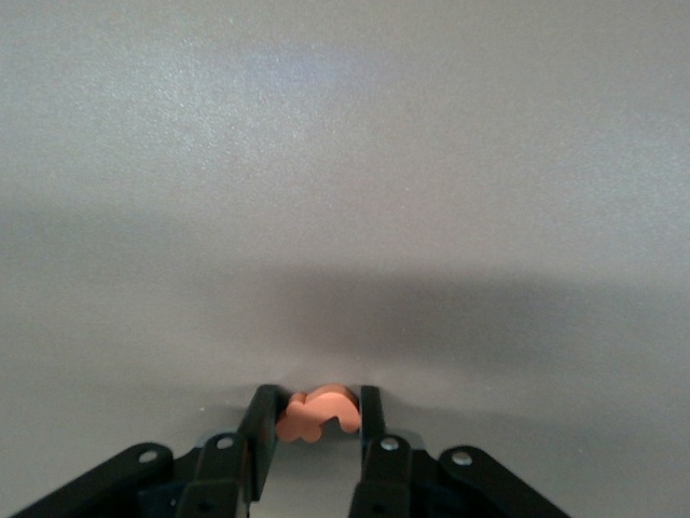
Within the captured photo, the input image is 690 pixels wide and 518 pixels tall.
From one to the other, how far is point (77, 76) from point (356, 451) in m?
0.169

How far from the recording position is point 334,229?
0.491 feet

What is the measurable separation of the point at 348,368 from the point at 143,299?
0.080 meters

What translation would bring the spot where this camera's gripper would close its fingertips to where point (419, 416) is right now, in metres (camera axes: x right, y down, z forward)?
(0.038, -0.001, -0.006)

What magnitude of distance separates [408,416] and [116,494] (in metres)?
0.098

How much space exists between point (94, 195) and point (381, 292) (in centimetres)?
10.9

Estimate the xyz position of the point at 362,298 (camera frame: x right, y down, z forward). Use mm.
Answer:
(5, 14, 152)

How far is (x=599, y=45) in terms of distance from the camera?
0.142 metres

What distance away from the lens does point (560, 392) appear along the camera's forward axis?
156mm

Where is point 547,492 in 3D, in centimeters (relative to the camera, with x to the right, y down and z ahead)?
(7.8, 9.0, 16.1)

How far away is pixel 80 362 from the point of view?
0.156 metres

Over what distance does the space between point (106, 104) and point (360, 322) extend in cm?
11.9

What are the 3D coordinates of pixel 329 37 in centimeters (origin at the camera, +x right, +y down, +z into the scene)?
(-0.6, -7.7, 14.2)

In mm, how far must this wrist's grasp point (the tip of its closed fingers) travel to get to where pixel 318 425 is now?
13

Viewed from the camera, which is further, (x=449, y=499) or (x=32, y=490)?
(x=32, y=490)

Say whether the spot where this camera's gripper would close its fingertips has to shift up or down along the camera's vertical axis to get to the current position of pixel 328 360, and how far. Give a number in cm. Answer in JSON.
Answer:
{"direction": "up", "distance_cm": 2.3}

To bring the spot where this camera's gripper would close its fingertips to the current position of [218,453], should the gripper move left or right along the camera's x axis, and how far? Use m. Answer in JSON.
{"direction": "left", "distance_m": 0.024}

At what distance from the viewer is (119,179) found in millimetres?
148

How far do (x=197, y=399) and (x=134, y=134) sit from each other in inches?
3.92

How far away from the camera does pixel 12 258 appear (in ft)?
0.497

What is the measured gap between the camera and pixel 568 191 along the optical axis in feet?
0.485

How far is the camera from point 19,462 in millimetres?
160

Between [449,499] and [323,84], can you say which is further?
[323,84]

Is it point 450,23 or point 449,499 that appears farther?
point 450,23

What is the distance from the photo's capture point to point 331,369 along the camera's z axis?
0.155 meters
